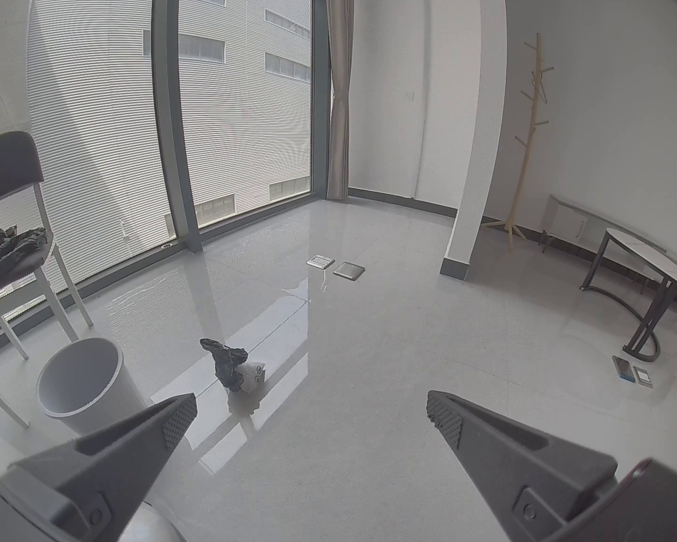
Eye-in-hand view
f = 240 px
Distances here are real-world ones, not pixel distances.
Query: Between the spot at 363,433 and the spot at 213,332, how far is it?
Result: The real-world distance between the spot at 213,332 and the spot at 363,433 is approximately 0.60 m.
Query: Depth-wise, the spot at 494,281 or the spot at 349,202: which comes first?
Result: In the comparison between the spot at 494,281 and the spot at 349,202, the closer to the camera is the spot at 494,281.
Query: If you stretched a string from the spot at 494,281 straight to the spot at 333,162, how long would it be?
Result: The 3D distance between the spot at 494,281 and the spot at 333,162 comes to 1.70 m.
